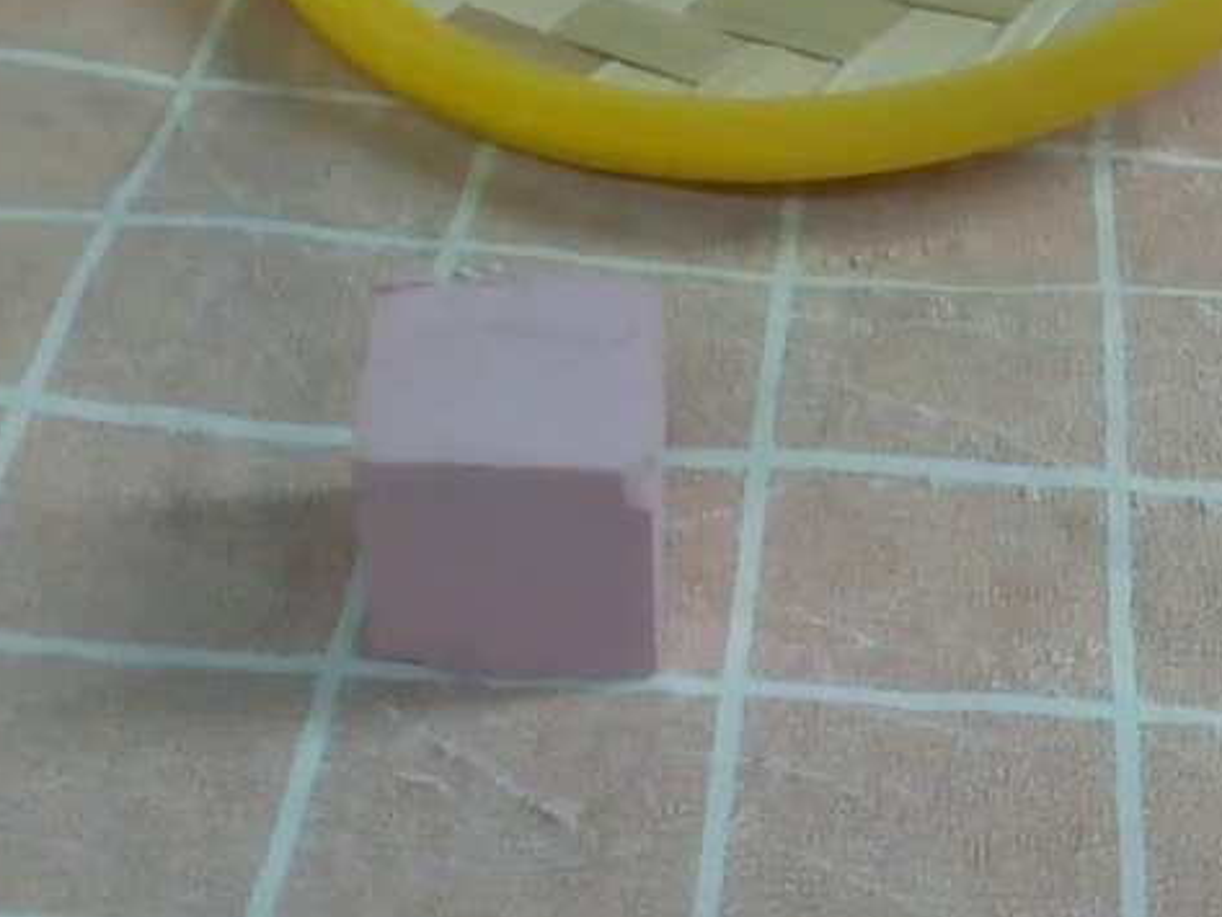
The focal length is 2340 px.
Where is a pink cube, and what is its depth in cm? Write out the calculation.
Pixel: (507, 450)
Edges: (510, 280), (510, 675)
Apparent size = 675 - 280 = 395 px
Actual size: about 4.7 cm
Depth = focal length * actual size / apparent size = 2340 * 4.7 / 395 = 27.8 cm
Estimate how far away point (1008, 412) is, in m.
0.322
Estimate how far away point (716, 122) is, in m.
0.344
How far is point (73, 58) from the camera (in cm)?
37.1
